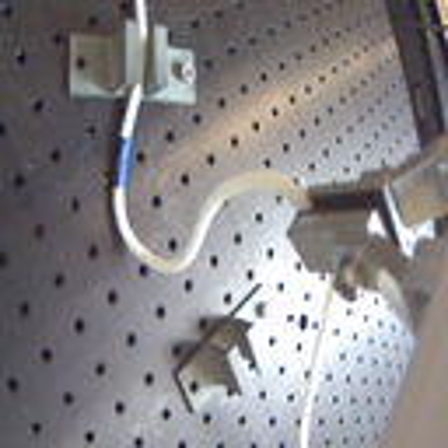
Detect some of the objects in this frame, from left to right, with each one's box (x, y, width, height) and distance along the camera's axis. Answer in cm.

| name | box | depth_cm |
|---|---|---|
| metal bracket | [70, 21, 126, 84] | 21.1 |
| white cable | [119, 84, 25, 56] | 22.0 |
| metal bracket | [175, 284, 87, 129] | 24.6 |

